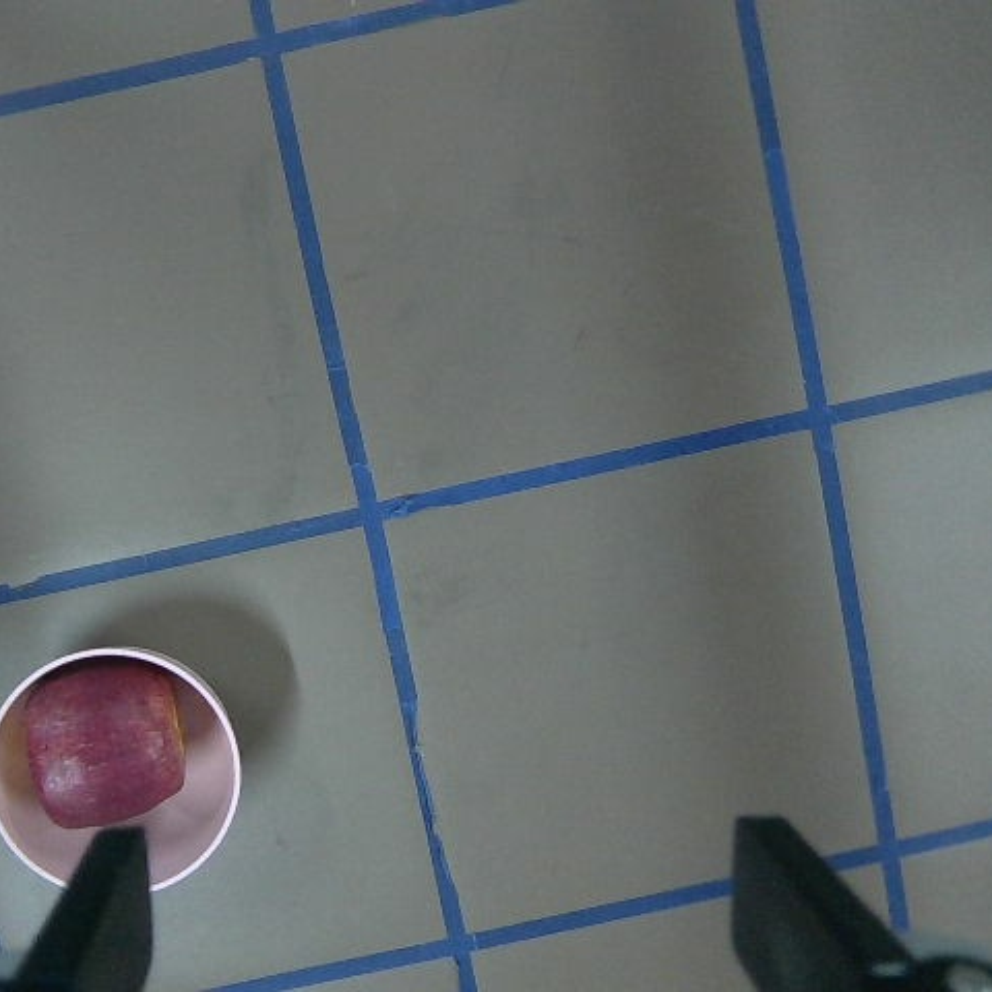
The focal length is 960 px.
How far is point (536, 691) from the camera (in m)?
0.501
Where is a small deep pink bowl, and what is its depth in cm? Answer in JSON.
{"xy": [187, 827], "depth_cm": 48.0}
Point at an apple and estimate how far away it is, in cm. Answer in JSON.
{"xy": [100, 718], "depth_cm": 44.2}
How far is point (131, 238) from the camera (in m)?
0.476
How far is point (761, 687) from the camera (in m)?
0.502
